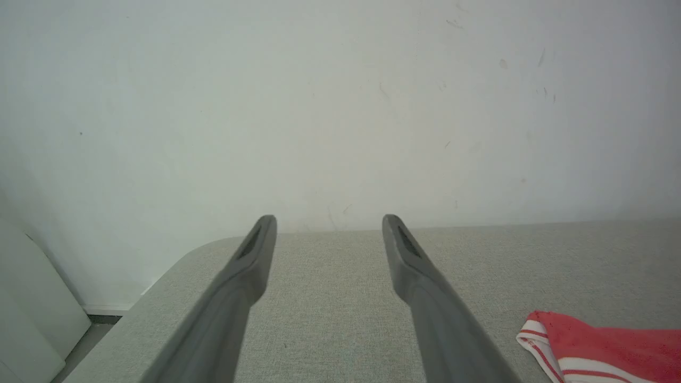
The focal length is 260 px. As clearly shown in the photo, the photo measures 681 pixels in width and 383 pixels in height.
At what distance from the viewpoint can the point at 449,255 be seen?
34.9cm

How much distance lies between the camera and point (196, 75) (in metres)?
0.456

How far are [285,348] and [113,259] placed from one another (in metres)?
0.657

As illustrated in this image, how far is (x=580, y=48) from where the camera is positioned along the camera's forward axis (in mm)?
404

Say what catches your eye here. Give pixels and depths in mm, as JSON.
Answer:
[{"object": "garment", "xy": [601, 346], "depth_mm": 199}]

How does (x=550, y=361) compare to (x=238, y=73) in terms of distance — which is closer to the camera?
(x=550, y=361)

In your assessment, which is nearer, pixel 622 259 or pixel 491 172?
pixel 622 259

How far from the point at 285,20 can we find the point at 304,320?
43.7 centimetres

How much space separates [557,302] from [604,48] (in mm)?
431

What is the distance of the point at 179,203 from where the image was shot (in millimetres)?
559

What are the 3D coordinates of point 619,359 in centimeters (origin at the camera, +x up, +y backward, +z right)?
(-13.7, -18.6, 21.8)

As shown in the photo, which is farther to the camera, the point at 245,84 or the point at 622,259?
the point at 245,84

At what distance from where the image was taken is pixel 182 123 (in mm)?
491

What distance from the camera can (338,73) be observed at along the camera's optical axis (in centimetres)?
44.3

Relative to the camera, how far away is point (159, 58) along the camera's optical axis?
44.9 centimetres

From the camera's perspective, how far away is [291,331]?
261mm

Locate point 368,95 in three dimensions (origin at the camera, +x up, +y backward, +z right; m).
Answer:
(0.154, -0.454, 0.051)

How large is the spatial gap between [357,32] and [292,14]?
10.9 cm
